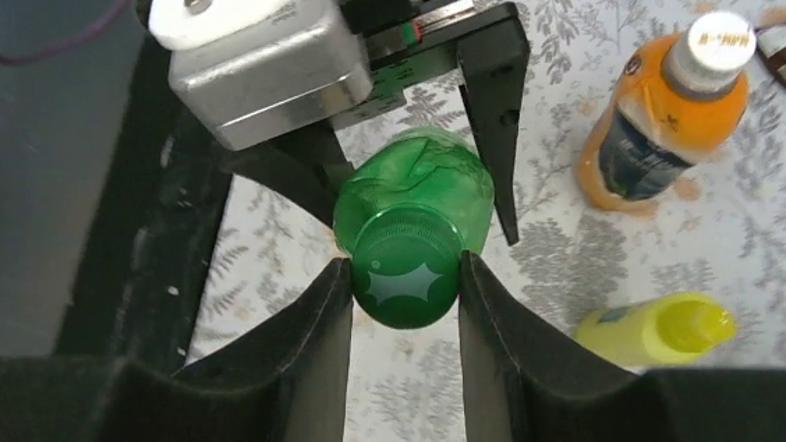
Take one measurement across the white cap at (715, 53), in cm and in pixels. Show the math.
Physical size ~ 2.8 cm
Edge pixels: (687, 31), (738, 72)
Size in the image = sqrt((738 - 687)**2 + (72 - 31)**2) = 65 px
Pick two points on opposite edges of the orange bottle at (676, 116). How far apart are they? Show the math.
Physical size ~ 6.1 cm
Edge pixels: (617, 85), (723, 140)
Size in the image = sqrt((723 - 617)**2 + (140 - 85)**2) = 119 px
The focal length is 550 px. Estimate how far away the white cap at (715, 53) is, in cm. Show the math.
Distance = focal length * physical size / size in the image = 550 * 2.8 / 65 = 23.7 cm
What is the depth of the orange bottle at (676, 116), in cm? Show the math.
Distance = focal length * physical size / size in the image = 550 * 6.1 / 119 = 28.2 cm
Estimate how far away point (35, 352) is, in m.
0.471
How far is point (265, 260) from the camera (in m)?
0.467
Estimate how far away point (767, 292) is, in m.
0.412
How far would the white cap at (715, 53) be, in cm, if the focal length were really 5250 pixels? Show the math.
Distance = focal length * physical size / size in the image = 5250 * 2.8 / 65 = 226.2 cm
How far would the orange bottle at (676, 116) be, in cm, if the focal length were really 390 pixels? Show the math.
Distance = focal length * physical size / size in the image = 390 * 6.1 / 119 = 20.0 cm
